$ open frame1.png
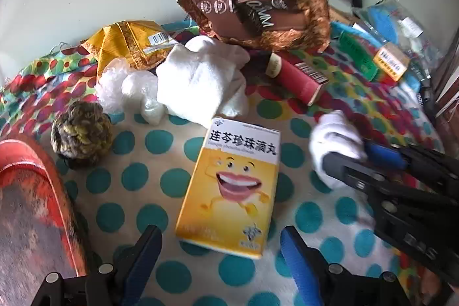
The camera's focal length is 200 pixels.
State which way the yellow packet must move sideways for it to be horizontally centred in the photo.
right

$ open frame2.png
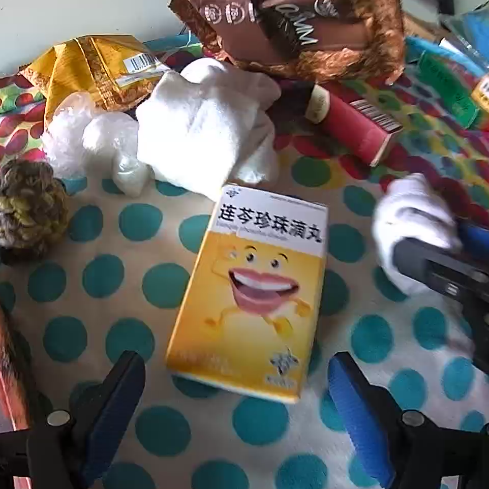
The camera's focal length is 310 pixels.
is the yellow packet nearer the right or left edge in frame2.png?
left

